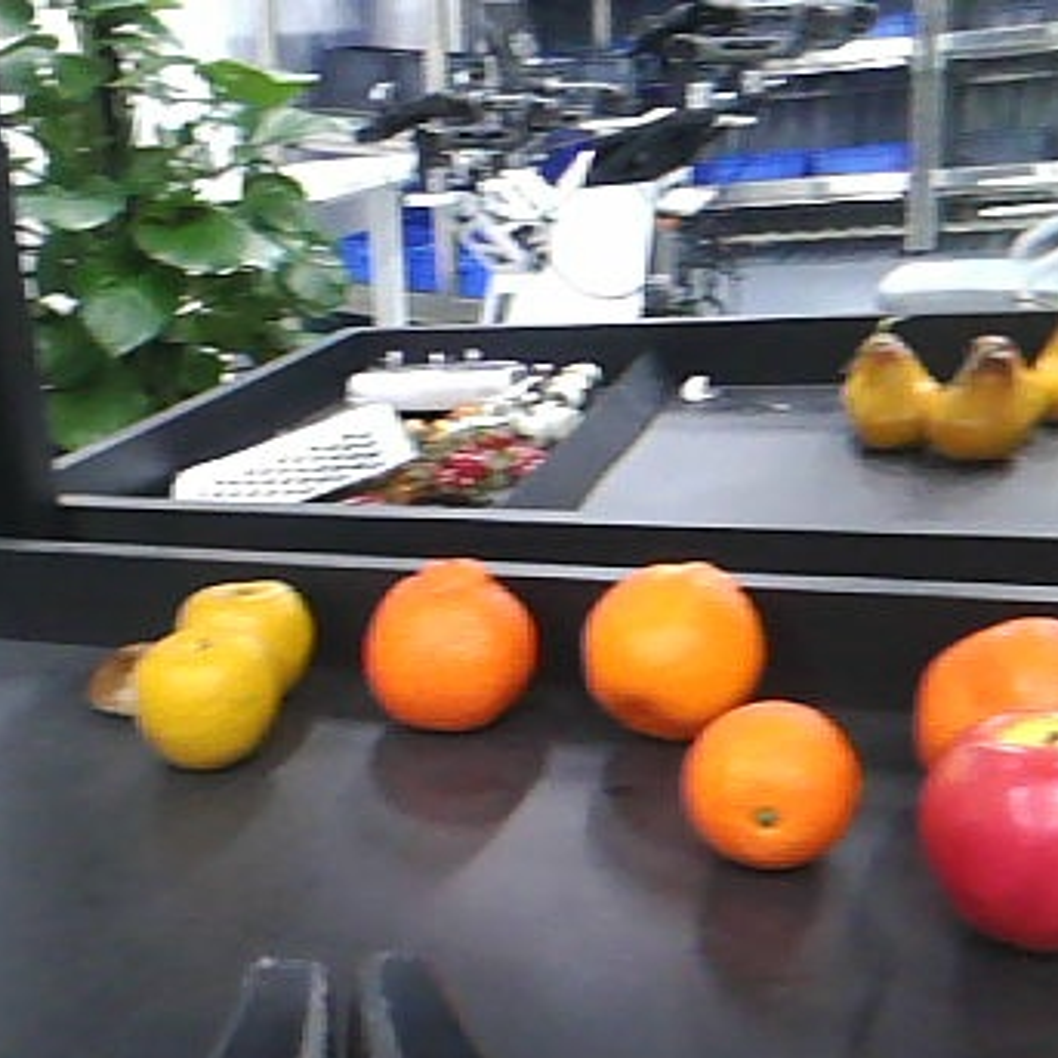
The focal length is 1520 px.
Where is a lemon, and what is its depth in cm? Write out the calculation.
Position in the image: (208, 692)
Edges: (137, 698), (279, 698)
Apparent size = 279 - 137 = 142 px
Real size ≈ 8.0 cm
Depth = focal length * real size / apparent size = 1520 * 8.0 / 142 = 85.6 cm
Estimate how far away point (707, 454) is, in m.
1.40
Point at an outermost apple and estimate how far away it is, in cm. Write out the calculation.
Position in the image: (1053, 815)
Edges: (1053, 714), (1053, 951)
Apparent size = 951 - 714 = 237 px
Real size ≈ 9.5 cm
Depth = focal length * real size / apparent size = 1520 * 9.5 / 237 = 60.9 cm
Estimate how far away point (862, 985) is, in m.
0.61
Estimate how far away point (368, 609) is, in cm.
97.1
